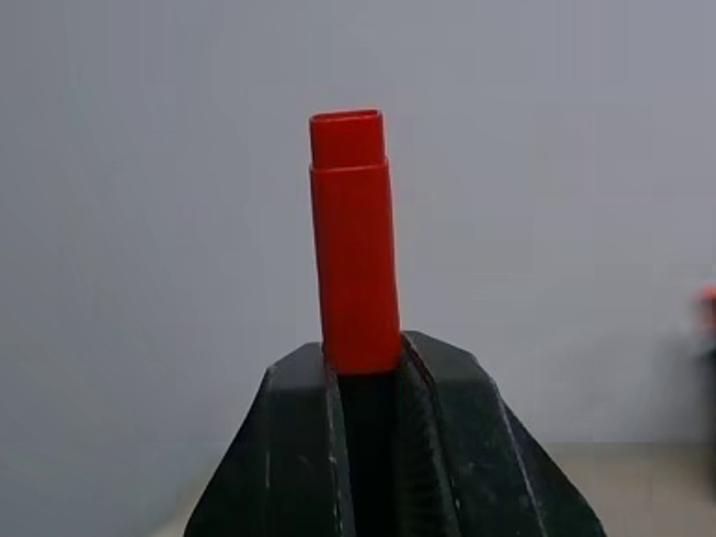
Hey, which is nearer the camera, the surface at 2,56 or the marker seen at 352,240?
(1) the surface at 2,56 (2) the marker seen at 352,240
2

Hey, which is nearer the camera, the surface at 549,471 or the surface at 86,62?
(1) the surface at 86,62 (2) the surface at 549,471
2

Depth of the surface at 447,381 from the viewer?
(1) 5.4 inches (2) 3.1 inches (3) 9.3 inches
2

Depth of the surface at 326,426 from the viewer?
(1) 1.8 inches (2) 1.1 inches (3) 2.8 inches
3

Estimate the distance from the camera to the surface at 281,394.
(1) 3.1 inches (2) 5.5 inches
1

